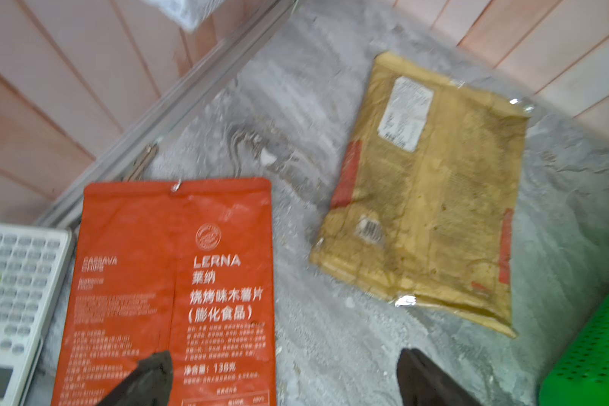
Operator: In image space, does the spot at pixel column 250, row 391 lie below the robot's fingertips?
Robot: Yes.
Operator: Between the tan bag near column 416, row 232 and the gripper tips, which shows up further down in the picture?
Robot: The gripper tips.
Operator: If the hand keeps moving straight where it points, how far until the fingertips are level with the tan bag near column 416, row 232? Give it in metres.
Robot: 0.17 m.
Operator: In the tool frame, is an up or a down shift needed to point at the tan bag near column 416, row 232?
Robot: Down.
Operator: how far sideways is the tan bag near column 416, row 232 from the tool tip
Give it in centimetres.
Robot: Right by 14 cm.
